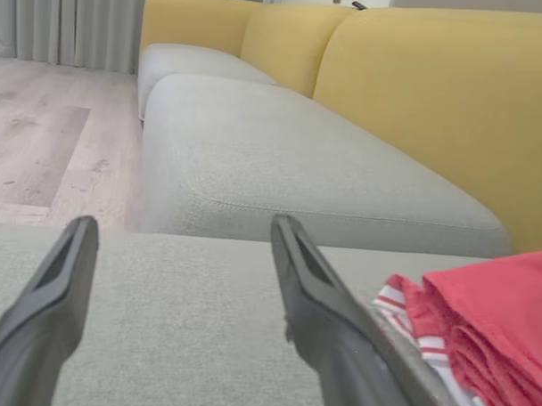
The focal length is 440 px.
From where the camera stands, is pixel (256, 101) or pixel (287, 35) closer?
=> Pixel (256, 101).
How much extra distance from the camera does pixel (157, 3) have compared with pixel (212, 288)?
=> 2.347 m.
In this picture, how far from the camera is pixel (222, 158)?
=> 0.706 m.
